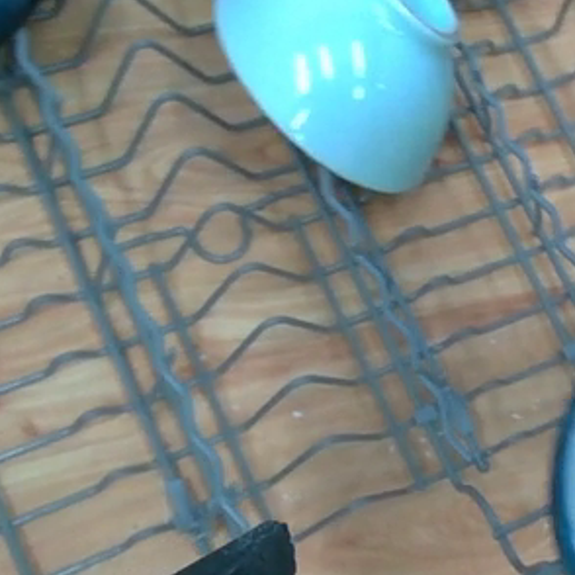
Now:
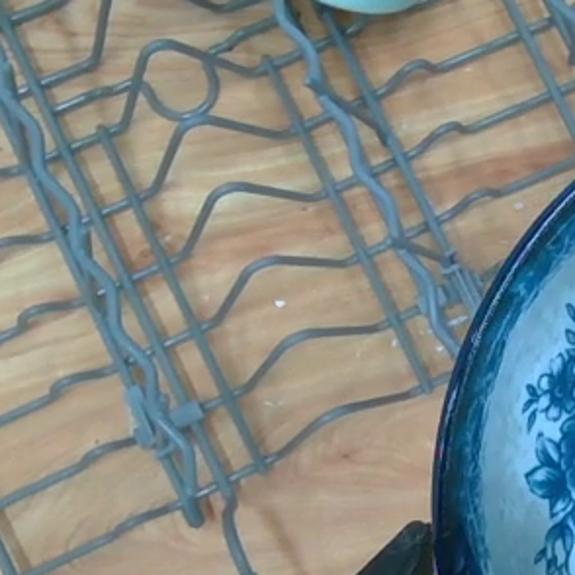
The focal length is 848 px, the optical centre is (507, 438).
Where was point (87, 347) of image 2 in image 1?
[130, 445]
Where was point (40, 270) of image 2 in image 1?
[91, 380]
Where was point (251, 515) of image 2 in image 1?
out of view
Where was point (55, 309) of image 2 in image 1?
[107, 413]
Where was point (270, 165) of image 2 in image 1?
[291, 301]
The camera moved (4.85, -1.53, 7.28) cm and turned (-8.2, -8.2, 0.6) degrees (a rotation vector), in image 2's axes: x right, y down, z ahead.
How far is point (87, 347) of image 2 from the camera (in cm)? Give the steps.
Same point in image 1: (130, 445)
Lens distortion: small
With the camera's turn undone = (130, 445) rotated by (8.2, 8.2, -0.6) degrees = (265, 329)
Disparity in x = 265 - 87 = 178 px
Pixels from centre = 265 - 507 = -242 px
Depth = (focal length · move right - pixels from centre · move ahead) / disparity = (848 · 4.85 - (-242) · 7.28) / 178 = (4112.8 - (-1761.76)) / 178 = 5874.56 / 178 = 33.0 cm
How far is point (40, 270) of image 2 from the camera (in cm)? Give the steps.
Same point in image 1: (91, 380)
Lens distortion: too large to triangulate
Estimated depth ≈ 32.6 cm
